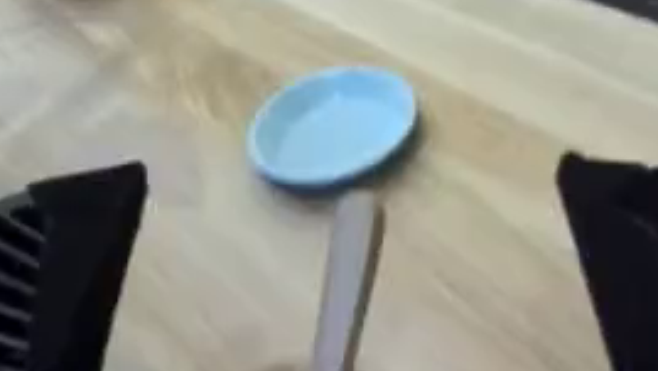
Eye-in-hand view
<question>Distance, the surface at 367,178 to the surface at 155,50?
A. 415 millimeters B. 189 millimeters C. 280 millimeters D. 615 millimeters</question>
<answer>B</answer>
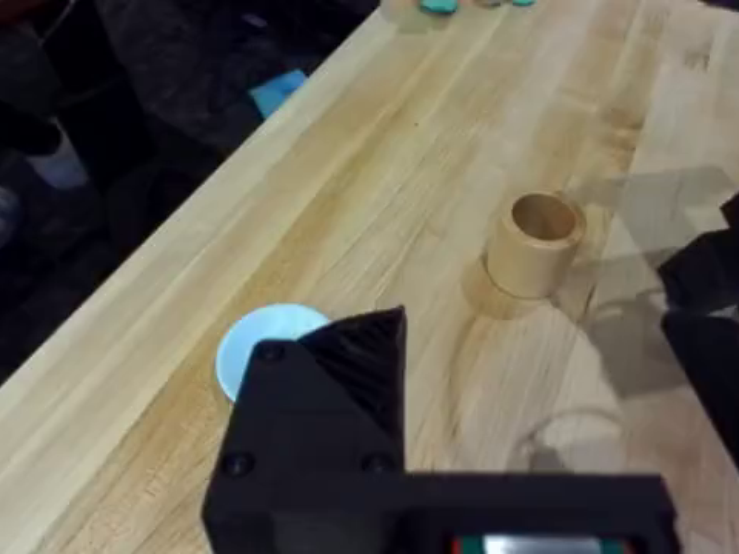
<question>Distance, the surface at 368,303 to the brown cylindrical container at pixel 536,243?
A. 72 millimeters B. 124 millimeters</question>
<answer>B</answer>
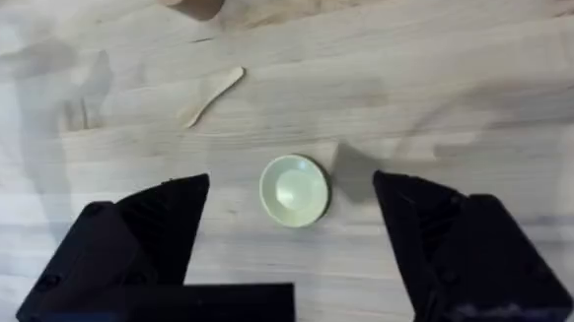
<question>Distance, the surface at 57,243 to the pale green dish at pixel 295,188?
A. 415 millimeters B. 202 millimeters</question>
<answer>A</answer>
